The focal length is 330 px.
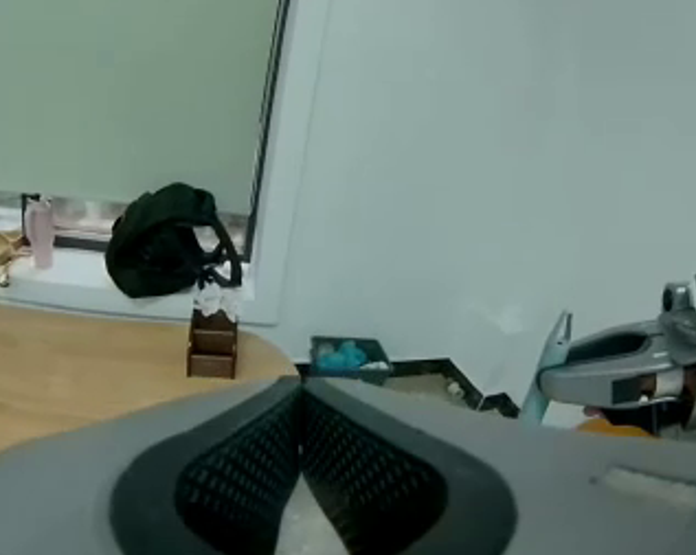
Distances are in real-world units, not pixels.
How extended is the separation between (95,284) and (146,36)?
883 mm

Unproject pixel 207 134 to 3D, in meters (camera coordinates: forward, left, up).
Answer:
(1.038, 0.495, 0.504)

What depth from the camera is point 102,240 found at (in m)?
1.130

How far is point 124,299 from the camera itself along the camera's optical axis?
0.958 metres

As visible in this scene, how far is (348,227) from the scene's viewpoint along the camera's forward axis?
113.0 cm

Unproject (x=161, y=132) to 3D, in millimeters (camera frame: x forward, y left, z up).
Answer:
(974, 651, 501)

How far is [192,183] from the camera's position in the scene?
109.3 centimetres

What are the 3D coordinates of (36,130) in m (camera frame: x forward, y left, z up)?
(0.792, 1.102, 0.492)

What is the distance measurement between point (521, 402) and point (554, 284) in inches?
19.88

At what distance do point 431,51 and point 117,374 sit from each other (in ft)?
4.232

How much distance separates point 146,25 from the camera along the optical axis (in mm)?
788

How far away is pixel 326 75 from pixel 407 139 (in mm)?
350

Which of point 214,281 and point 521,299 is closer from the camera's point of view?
point 214,281

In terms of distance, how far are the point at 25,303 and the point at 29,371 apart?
0.600m

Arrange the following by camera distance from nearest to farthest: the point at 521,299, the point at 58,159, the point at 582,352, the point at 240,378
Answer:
the point at 582,352 < the point at 240,378 < the point at 58,159 < the point at 521,299

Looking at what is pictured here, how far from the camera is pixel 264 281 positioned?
3.656ft

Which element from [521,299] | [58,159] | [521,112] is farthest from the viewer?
[521,299]

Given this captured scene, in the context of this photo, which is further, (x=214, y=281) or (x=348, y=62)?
(x=214, y=281)

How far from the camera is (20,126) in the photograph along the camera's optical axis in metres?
0.760

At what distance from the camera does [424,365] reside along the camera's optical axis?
1.553 meters

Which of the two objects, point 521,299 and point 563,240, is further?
point 521,299

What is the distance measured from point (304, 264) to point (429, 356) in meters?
0.770

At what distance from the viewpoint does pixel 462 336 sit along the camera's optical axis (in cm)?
155.5
